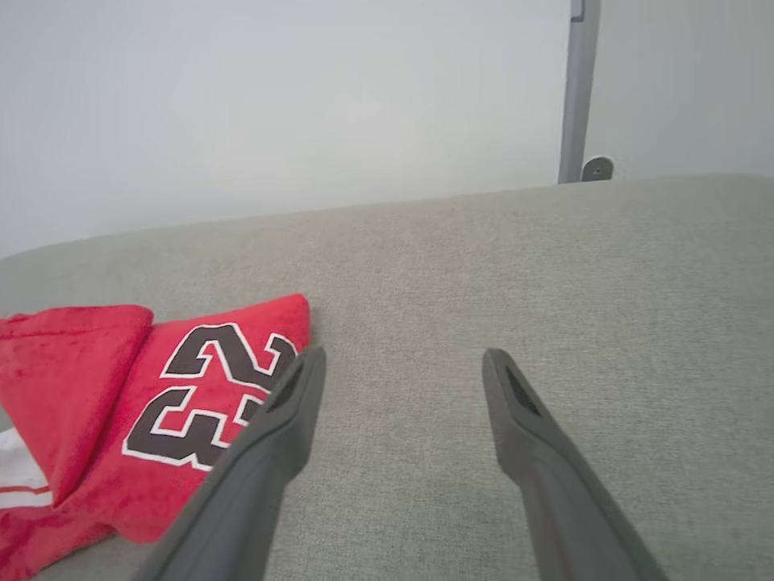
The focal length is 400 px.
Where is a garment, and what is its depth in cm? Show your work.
Position in the image: (131, 394)
Edge pixels: (127, 305), (140, 542)
Span in pixels = sqrt((140 - 127)^2 + (542 - 305)^2) = 237 px
True span ≈ 14.7 cm
Distance = focal length * true span / span in pixels = 400 * 14.7 / 237 = 24.8 cm
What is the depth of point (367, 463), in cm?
22.6
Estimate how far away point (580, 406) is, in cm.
22.6
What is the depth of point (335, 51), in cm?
50.9
